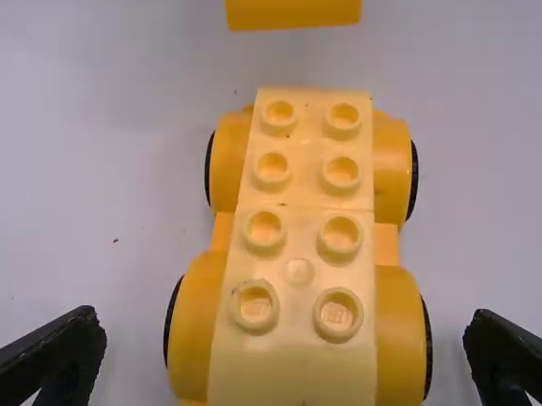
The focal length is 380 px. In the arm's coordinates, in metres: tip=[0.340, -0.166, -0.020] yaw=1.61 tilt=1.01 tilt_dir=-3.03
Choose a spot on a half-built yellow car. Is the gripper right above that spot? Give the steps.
Half-built yellow car: pixel (396, 329)
Going straight down, the gripper lands at: (283, 329)
Offset right in the picture ≈ 0.026 m
Offset up in the picture ≈ -0.004 m
Picture right, in the arm's axes = (cos(yaw), sin(yaw)) = (cos(1.61), sin(1.61)) = (-0.039, 0.999)
Picture up, in the arm's axes = (-sin(yaw), cos(yaw)) = (-0.999, -0.039)
Move = offset right * picture right + offset up * picture up = 0.026 * (-0.039, 0.999) + (-0.004) * (-0.999, -0.039) = (0.003, 0.026) m
New position = tip + move = (0.340, -0.166) + (0.003, 0.026) = (0.343, -0.140) m
Length of the move = sqrt(0.003^2 + 0.026^2) = 0.026 m
Lined up (within 0.02 m)? 0.026 >= 0.02, so no
